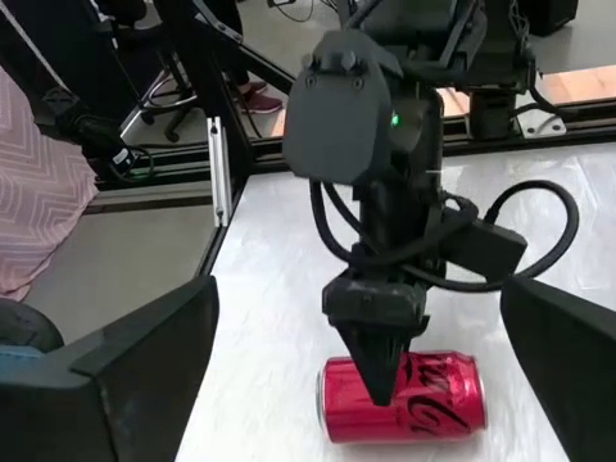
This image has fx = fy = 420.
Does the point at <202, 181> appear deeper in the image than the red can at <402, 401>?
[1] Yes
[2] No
[1] Yes
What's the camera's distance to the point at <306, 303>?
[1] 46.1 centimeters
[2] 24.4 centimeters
[1] 46.1 centimeters
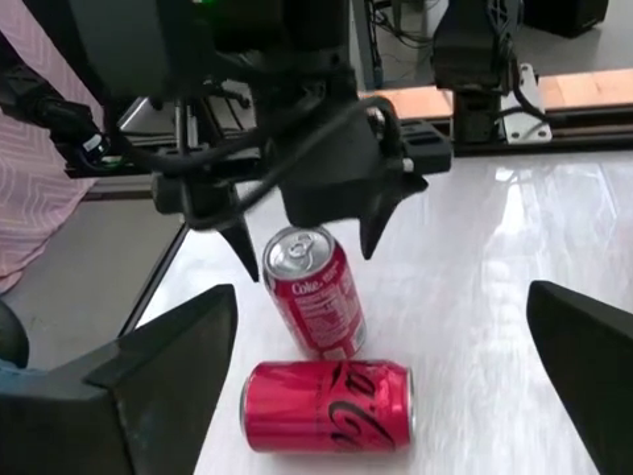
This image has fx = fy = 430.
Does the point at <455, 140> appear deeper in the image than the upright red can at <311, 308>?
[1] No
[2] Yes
[2] Yes
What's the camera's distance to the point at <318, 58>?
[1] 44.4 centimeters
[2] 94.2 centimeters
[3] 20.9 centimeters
[3] 20.9 centimeters
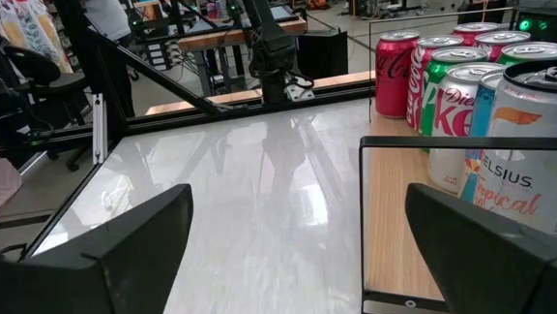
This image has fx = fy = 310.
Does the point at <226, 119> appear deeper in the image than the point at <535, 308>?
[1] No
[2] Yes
[2] Yes
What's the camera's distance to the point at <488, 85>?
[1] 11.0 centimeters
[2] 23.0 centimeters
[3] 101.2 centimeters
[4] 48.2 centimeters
[2] 23.0 centimeters
